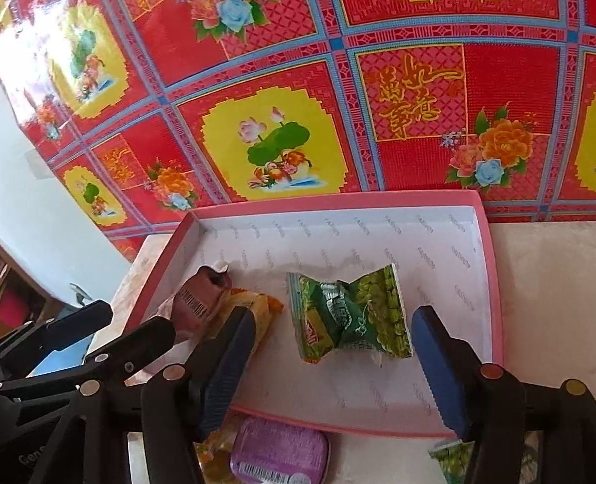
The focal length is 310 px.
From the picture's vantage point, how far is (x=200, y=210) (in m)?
0.311

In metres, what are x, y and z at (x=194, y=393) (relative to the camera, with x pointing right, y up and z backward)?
(-0.028, -0.040, -0.070)

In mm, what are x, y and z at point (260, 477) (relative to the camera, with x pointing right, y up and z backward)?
(-27, -137, -140)

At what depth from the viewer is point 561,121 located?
135 mm

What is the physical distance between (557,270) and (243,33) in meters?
0.276

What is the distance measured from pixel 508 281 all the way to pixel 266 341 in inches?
7.20

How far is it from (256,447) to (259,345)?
80mm

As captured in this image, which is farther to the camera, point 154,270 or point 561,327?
point 154,270

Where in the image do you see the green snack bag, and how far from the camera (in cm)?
(349, 319), 15.3 cm

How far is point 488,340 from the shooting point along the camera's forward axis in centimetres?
15.8

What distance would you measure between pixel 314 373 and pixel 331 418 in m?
0.033

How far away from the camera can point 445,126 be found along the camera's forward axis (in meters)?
0.177

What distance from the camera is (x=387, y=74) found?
0.530 ft

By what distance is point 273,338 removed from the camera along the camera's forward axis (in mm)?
219

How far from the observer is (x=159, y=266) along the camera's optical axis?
0.921 ft

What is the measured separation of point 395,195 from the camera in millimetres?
231

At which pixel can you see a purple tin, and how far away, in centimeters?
[280, 452], 14.8 centimeters

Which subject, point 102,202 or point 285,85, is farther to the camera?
point 102,202

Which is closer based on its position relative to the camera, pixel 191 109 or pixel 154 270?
pixel 191 109
